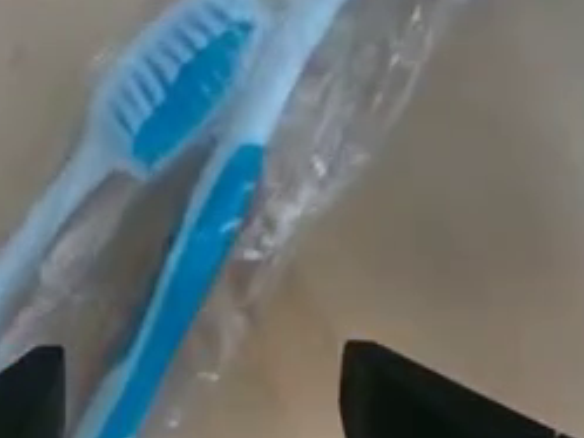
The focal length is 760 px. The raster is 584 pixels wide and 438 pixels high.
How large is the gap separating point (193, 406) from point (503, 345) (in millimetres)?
50

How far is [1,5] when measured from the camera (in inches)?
4.45

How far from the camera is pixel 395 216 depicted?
12.3cm

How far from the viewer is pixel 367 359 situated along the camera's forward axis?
0.103 meters

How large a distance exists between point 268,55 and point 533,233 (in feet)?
0.161

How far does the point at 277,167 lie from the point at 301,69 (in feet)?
0.050

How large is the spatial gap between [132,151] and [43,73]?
19 mm

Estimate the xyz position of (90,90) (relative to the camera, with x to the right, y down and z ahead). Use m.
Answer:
(-0.031, -0.020, 0.116)

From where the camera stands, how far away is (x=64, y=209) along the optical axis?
0.384 ft

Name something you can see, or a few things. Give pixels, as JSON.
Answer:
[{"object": "clear plastic wrap", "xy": [310, 158]}]

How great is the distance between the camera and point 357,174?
4.79 inches

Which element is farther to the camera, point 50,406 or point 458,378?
point 458,378

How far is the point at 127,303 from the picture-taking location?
0.391ft

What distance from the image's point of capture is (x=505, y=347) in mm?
127

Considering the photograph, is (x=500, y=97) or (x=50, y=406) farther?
(x=500, y=97)

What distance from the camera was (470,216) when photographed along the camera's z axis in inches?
4.90

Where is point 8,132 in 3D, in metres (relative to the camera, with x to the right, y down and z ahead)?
(-0.045, -0.014, 0.115)
